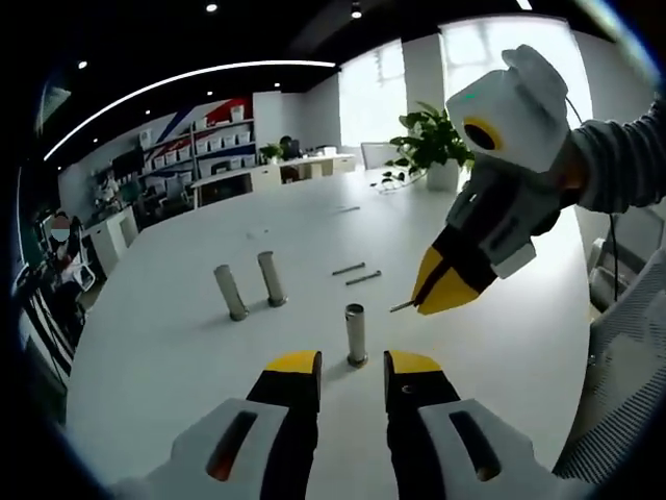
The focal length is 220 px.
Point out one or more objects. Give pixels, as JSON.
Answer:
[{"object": "thin cotter pin", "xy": [403, 306]}]

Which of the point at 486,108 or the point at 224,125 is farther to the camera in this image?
the point at 224,125

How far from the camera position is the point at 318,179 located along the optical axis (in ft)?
3.559

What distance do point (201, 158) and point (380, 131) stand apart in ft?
12.136

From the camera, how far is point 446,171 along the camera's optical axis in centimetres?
72.8

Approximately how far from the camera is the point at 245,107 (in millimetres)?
3944

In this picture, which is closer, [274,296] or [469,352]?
[469,352]

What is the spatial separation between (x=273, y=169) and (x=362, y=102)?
2152 millimetres

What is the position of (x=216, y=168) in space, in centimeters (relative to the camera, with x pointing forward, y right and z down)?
(389.7, -283.2, -187.6)

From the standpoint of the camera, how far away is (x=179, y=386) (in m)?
0.139

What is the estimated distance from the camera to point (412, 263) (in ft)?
1.066

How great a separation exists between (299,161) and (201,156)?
2671 mm

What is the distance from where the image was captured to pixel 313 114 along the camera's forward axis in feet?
15.001

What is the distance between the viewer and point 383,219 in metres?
0.497

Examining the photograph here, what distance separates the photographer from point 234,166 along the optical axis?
4078 millimetres

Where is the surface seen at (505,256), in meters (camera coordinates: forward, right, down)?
(0.111, 0.096, 0.001)

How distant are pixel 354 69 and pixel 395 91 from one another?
127.8 cm

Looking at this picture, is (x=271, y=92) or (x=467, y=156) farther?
(x=271, y=92)
